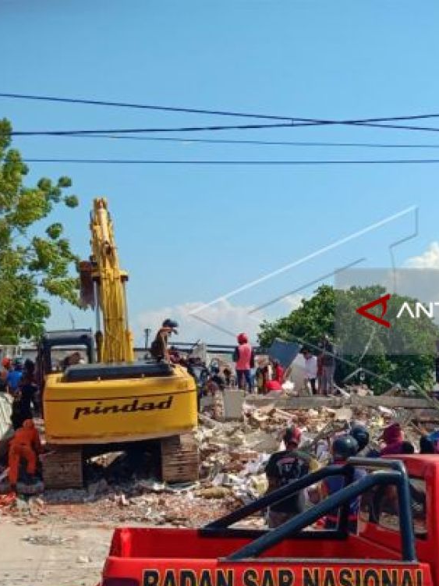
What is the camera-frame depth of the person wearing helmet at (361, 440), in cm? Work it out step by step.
Edges: (353, 425), (366, 453)
Real span parallel to the image plane ≈ 31.6 cm
Span in the image = √((366 - 353)² + (453 - 425)²) = 31 px
Focal length ≈ 1020 px
Distance = focal length · real span / span in the image = 1020 · 31.6 / 31 = 1039.7 cm
